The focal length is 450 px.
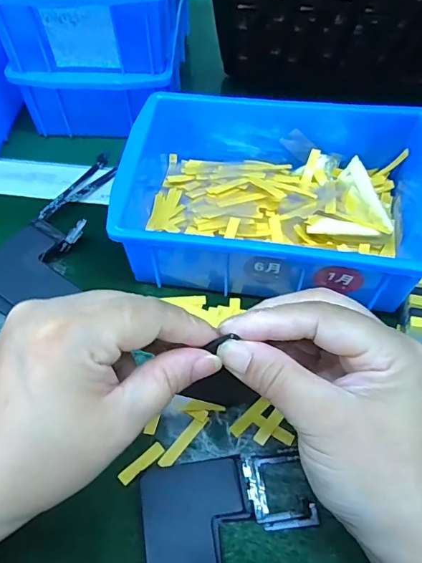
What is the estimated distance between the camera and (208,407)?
0.889 feet

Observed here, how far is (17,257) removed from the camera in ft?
1.02

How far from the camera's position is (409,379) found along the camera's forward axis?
0.17 metres

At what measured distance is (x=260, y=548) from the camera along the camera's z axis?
23.0 cm

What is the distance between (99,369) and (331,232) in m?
0.20

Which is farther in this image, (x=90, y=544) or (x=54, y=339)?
(x=90, y=544)

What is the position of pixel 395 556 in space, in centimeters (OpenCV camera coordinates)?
(7.1, 10.6, 16.9)

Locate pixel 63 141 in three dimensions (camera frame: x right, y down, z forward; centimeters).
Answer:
(-14.5, -13.6, 44.9)

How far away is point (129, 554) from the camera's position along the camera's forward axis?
225mm

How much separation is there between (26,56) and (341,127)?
24.1cm

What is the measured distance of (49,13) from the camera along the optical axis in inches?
12.92

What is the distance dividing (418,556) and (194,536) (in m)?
0.11

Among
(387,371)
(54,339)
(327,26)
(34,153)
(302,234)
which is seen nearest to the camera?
(54,339)

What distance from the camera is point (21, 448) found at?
5.84 inches

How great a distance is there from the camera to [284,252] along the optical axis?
26.5 cm

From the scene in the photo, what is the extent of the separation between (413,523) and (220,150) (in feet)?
0.97

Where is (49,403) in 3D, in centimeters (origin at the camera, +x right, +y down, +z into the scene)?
(-5.6, 4.2, 15.0)

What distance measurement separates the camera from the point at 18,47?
34.8 cm

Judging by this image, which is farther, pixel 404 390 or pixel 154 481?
pixel 154 481

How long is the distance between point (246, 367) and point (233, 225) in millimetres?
146

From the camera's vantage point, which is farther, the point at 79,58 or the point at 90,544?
the point at 79,58

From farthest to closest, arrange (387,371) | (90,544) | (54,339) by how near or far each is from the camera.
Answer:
(90,544)
(387,371)
(54,339)

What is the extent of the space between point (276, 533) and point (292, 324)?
0.13 meters
